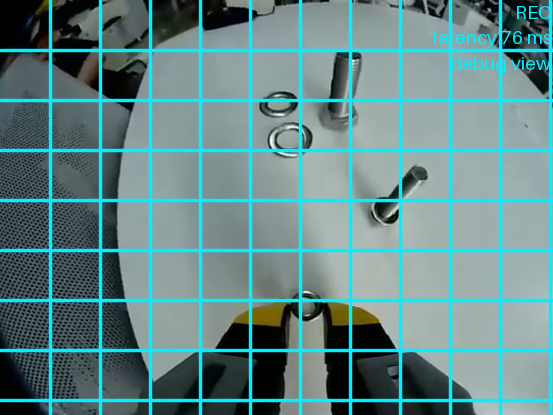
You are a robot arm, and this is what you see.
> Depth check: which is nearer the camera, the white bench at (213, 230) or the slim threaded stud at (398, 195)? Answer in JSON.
{"result": "slim threaded stud"}
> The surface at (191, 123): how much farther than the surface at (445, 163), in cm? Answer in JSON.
{"result_cm": 4.7}
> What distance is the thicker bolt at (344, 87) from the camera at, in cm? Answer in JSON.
{"result_cm": 13.2}
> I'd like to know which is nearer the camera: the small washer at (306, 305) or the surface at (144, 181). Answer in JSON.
{"result": "small washer at (306, 305)"}
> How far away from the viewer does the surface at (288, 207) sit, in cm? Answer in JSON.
{"result_cm": 14.8}
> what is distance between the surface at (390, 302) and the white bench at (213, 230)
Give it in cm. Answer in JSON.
{"result_cm": 13.2}
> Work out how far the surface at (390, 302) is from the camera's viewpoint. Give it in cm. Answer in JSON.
{"result_cm": 11.5}
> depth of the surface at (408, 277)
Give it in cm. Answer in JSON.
{"result_cm": 11.9}
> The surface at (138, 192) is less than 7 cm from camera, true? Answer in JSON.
{"result": false}
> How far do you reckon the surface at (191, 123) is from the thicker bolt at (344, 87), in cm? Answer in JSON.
{"result_cm": 14.7}
